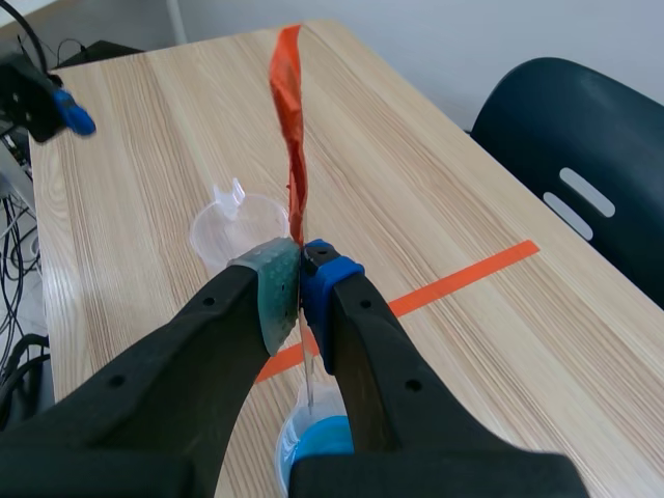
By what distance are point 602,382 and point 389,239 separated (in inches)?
10.44

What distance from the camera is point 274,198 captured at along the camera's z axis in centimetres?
53.3

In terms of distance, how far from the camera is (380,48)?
1.022 m

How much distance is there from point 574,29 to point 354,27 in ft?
1.680

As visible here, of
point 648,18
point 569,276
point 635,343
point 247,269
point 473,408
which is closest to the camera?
point 247,269

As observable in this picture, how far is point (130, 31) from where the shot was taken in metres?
1.454

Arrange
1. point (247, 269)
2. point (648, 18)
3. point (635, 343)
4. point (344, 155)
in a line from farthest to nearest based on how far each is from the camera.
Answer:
point (648, 18) > point (344, 155) > point (635, 343) > point (247, 269)

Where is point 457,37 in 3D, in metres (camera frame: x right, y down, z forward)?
(0.263, -0.465, 0.895)

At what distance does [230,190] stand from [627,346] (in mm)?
496

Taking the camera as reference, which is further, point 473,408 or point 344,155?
point 344,155

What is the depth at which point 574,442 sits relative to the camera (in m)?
0.362

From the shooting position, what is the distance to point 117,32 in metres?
1.435

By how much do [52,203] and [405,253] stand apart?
0.454 metres

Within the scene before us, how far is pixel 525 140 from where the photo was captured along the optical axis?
0.676 metres

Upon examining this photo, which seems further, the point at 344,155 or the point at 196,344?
the point at 344,155

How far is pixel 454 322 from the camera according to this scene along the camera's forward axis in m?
0.432

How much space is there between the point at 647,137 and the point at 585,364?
36.1 cm

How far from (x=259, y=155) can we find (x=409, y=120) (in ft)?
0.800

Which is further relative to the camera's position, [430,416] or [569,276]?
[569,276]

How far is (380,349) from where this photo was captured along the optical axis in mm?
75

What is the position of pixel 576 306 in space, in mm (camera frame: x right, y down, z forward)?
(264, 66, 448)

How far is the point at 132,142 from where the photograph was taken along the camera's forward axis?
593 mm

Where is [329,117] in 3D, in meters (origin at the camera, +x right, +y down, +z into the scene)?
(-0.015, -0.205, 0.643)
